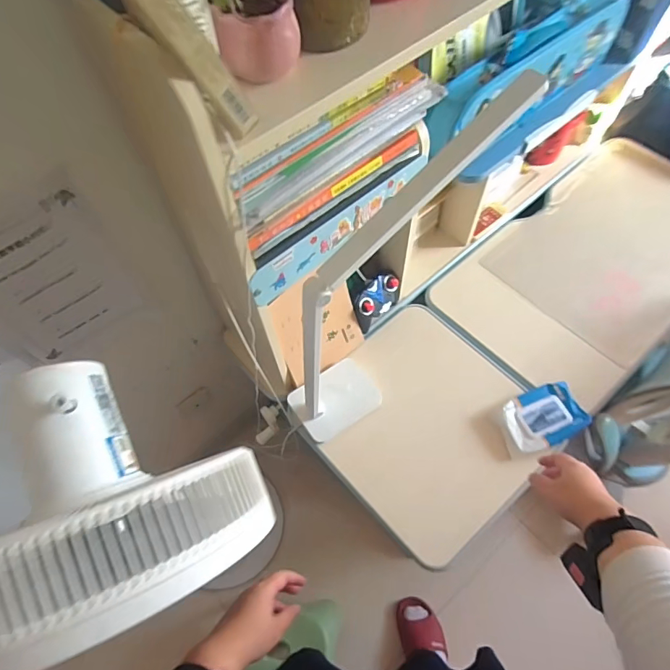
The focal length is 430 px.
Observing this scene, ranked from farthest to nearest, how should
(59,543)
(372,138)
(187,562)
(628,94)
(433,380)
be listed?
(628,94) > (433,380) > (372,138) > (187,562) > (59,543)

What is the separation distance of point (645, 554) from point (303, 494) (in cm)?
100.2

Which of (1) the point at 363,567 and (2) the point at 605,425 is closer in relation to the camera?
(2) the point at 605,425

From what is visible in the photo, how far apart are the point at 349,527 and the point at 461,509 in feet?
1.854

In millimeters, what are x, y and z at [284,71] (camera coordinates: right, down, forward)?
(-53, -273, 488)

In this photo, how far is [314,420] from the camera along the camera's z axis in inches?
33.02

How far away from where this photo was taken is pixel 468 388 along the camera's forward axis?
0.826m

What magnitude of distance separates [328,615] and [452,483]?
53.5cm

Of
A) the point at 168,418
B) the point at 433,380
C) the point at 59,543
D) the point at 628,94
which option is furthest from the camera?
the point at 628,94

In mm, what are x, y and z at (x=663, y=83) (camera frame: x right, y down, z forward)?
(850, -639, 1203)

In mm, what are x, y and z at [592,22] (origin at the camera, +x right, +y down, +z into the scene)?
(493, -589, 903)

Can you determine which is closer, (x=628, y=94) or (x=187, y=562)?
(x=187, y=562)

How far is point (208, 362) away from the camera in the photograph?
3.452 ft

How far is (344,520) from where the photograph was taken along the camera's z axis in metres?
1.225

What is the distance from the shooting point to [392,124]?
590 mm

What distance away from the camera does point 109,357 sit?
0.800 meters

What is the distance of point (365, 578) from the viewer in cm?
117.9

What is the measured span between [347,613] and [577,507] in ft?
3.013

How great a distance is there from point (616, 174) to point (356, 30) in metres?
1.049

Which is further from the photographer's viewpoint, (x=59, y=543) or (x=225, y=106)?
(x=225, y=106)

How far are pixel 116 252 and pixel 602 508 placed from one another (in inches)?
29.39

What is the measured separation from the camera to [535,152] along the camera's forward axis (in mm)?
1189

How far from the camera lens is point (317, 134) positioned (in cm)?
50.9
